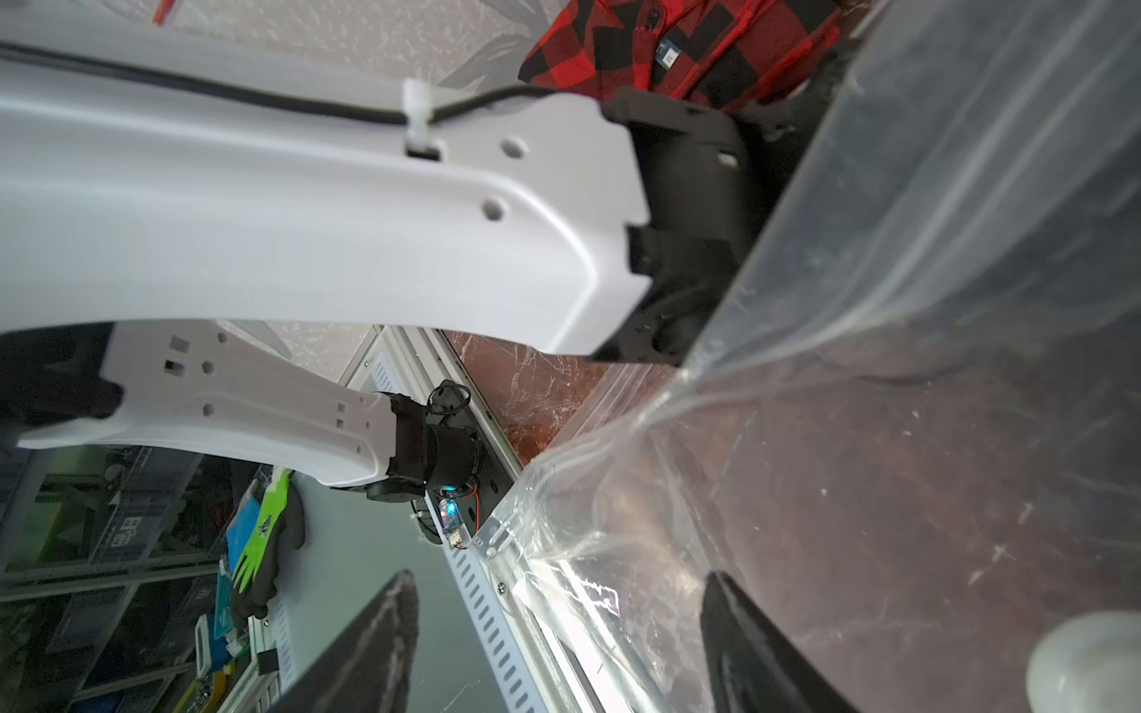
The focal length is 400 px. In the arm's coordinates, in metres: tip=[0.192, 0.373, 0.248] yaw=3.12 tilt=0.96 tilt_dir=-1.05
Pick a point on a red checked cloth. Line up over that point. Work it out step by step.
Red checked cloth: pixel (715, 53)
Where the gripper would land: (767, 529)
Gap right in the image ≈ 0.017 m, ignoring height (the point only appears left of the landing spot because of the viewpoint)
Gap up in the image ≈ 0.351 m
Image right, in the arm's axes = (cos(yaw), sin(yaw)) = (cos(3.12), sin(3.12)) = (-1.000, 0.022)
Image up, in the arm's axes = (-sin(yaw), cos(yaw)) = (-0.022, -1.000)
Move = gap right · image right + gap up · image up = 0.017 · (-1.000, 0.022) + 0.351 · (-0.022, -1.000) = (-0.025, -0.351) m
Goal = tip + move = (0.192, 0.373) + (-0.025, -0.351) = (0.167, 0.022) m
Distance to move = √((-0.025)² + (-0.351)²) = 0.352 m
Already lined up (within 0.02 m)? 0.352 ≥ 0.02, so no
